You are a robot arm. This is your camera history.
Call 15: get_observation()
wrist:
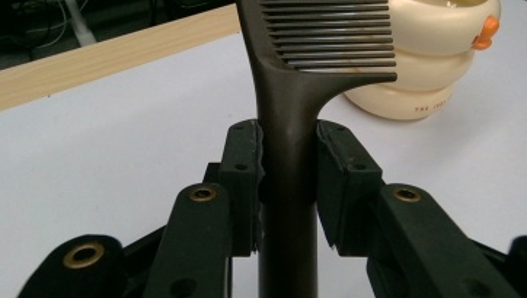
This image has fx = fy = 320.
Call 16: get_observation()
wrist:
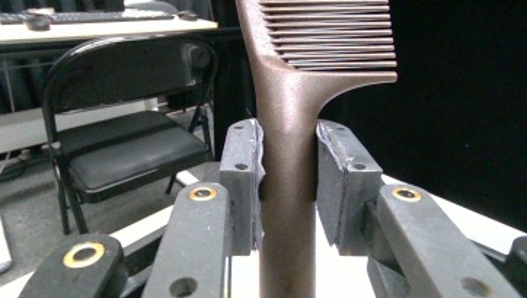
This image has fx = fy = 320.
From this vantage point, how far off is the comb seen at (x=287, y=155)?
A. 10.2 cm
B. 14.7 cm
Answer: A
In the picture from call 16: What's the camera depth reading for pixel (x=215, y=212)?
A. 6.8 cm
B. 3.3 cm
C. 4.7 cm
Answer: A
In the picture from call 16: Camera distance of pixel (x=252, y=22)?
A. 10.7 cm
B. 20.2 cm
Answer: A
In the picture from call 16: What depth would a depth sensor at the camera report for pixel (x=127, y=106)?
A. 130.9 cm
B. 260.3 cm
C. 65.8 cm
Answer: A
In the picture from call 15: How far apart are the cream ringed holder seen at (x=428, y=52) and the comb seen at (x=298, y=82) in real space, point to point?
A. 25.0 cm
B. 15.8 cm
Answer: B
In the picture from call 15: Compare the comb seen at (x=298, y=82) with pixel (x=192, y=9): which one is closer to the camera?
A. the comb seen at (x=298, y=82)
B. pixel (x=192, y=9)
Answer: A
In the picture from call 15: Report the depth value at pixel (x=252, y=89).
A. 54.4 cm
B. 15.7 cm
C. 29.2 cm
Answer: C
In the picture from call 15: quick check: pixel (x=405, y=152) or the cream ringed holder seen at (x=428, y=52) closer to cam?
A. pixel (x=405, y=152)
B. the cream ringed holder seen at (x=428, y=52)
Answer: B
